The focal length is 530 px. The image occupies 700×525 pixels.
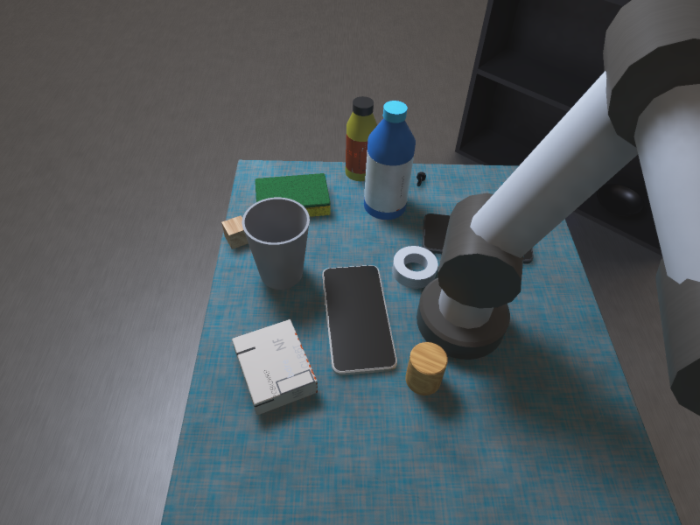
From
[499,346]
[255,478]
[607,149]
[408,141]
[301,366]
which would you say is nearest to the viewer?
[607,149]

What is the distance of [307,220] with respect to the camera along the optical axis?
63.4 cm

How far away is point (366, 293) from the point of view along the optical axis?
0.679 metres

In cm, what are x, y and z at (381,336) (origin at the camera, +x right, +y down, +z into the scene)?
(3.7, 8.9, 63.7)

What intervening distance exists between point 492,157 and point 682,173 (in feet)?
5.096

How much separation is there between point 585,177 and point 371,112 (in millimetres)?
392

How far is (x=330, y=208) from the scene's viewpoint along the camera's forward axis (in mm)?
773

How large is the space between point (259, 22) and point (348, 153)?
1961mm

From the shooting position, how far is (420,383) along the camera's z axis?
578 millimetres

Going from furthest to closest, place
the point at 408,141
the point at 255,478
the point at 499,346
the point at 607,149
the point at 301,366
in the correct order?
the point at 408,141 > the point at 499,346 > the point at 301,366 > the point at 255,478 > the point at 607,149

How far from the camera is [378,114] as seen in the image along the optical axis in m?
2.008

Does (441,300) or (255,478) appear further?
(441,300)

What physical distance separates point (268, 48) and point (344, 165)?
1682 millimetres

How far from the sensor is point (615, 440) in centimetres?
56.9

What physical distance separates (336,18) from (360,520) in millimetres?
2447

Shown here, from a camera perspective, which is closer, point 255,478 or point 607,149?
point 607,149

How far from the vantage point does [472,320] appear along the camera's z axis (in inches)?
23.76

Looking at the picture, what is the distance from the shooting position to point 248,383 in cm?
57.0

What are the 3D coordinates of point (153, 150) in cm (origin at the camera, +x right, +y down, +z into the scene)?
(-67.5, -38.3, 182.4)

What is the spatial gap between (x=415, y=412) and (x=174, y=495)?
0.259m

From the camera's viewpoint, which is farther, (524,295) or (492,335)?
(524,295)

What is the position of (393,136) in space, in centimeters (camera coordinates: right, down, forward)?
(5.6, -16.2, 68.2)

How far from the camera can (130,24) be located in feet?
7.918
